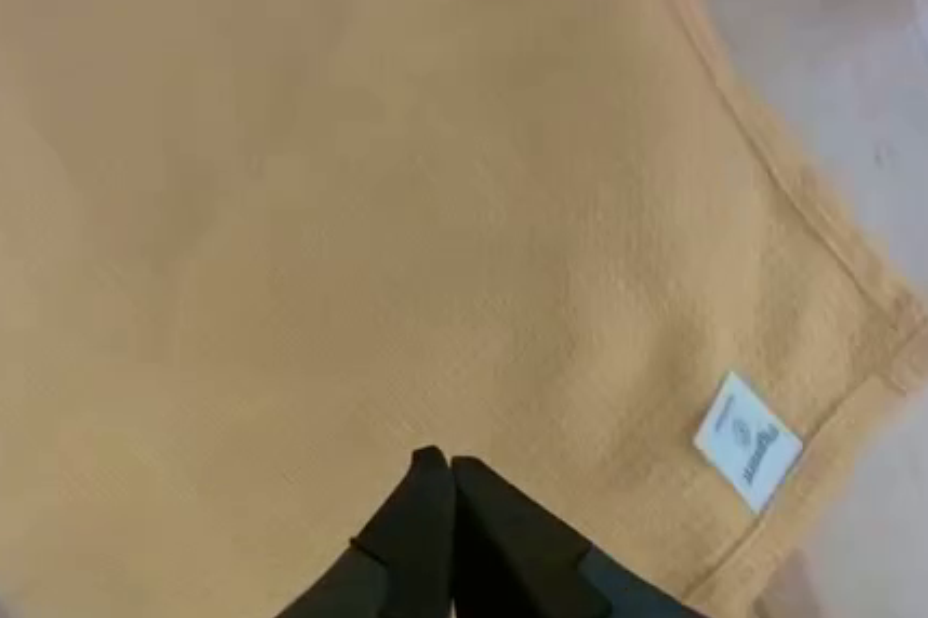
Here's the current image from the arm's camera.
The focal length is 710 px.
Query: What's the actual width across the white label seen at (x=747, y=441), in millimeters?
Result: 30 mm
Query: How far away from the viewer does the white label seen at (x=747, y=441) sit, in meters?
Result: 0.197 m
